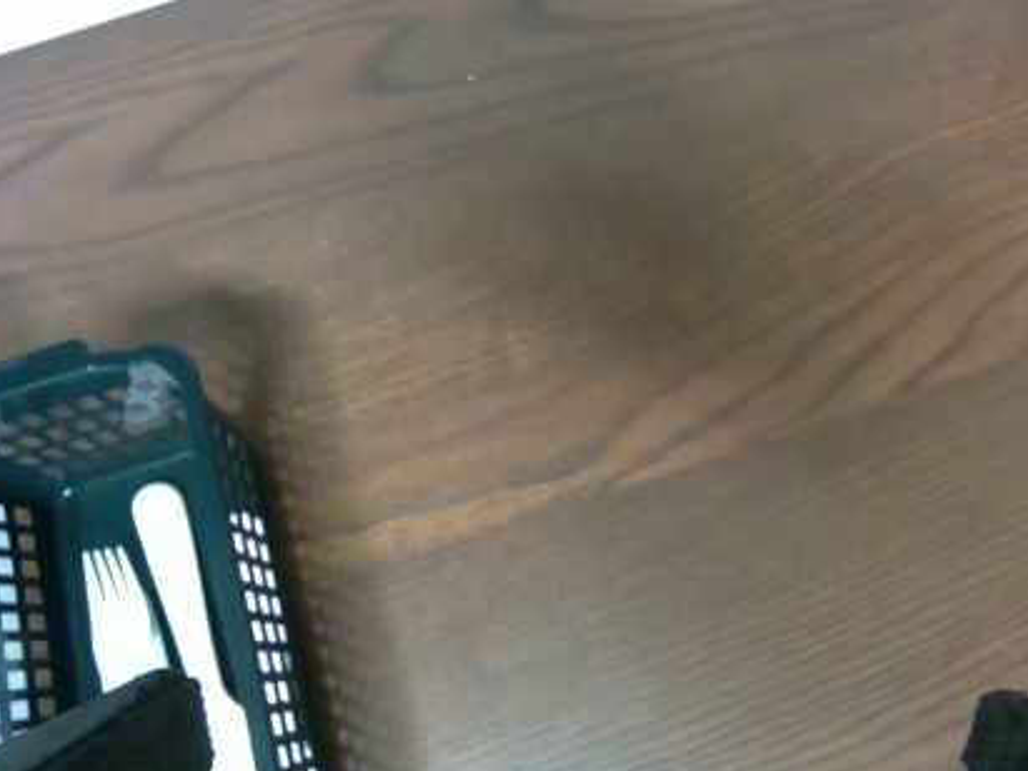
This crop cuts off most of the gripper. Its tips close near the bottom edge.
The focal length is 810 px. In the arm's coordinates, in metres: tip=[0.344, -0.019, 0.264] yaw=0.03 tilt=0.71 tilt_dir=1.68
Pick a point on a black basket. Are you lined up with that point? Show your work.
Black basket: pixel (13, 471)
Spot straight below the gripper: (622, 694)
Error right in the image ≈ -0.266 m
Error up in the image ≈ 0.092 m
Image right, in the arm's axes = (cos(yaw), sin(yaw)) = (cos(0.03), sin(0.03)) = (1.000, 0.030)
Image up, in the arm's axes = (-sin(yaw), cos(yaw)) = (-0.030, 1.000)
Move = error right · image right + error up · image up = -0.266 · (1.000, 0.030) + 0.092 · (-0.030, 1.000) = (-0.269, 0.084) m
New position = tip + move = (0.344, -0.019) + (-0.269, 0.084) = (0.075, 0.065) m
Distance to move = √((-0.269)² + 0.084²) = 0.282 m
Lined up (within 0.02 m)? 0.282 ≥ 0.02, so no
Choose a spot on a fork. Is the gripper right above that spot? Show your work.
Fork: pixel (128, 649)
Spot straight below the gripper: (622, 694)
Error right in the image ≈ -0.221 m
Error up in the image ≈ 0.017 m
Image right, in the arm's axes = (cos(yaw), sin(yaw)) = (cos(0.03), sin(0.03)) = (1.000, 0.030)
Image up, in the arm's axes = (-sin(yaw), cos(yaw)) = (-0.030, 1.000)
Move = error right · image right + error up · image up = -0.221 · (1.000, 0.030) + 0.017 · (-0.030, 1.000) = (-0.222, 0.010) m
New position = tip + move = (0.344, -0.019) + (-0.222, 0.010) = (0.122, -0.009) m
Distance to move = √((-0.222)² + 0.010²) = 0.222 m
Lined up (within 0.02 m)? 0.222 ≥ 0.02, so no
